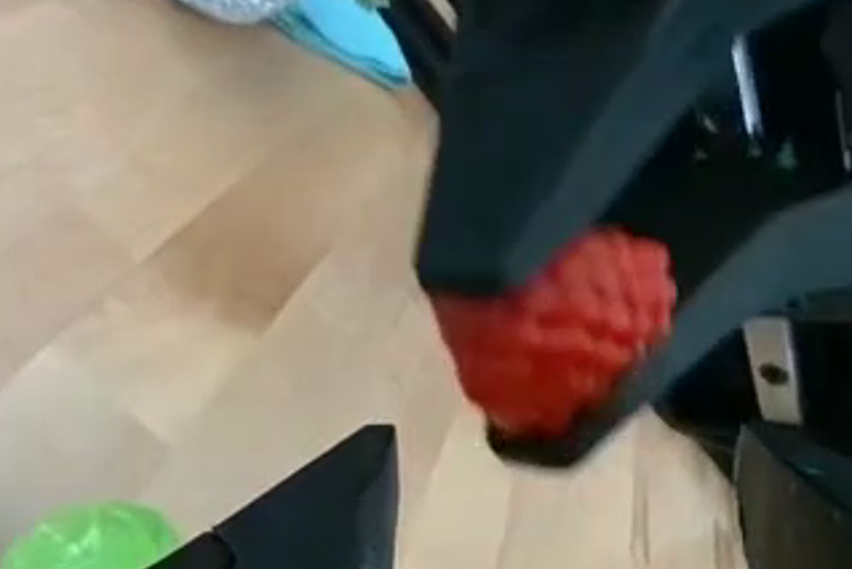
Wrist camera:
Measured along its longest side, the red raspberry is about one inch.
